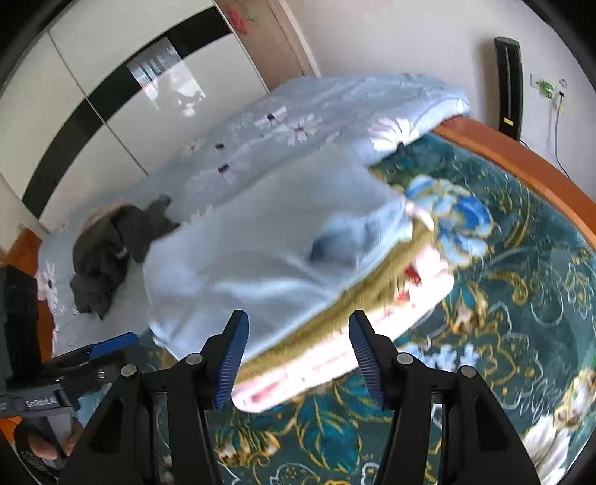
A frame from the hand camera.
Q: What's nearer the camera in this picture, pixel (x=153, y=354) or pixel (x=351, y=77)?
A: Pixel (x=153, y=354).
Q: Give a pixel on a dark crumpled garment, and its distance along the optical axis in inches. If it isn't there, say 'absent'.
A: (x=112, y=246), 18.6 inches
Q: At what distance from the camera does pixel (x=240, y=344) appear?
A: 3.9 inches.
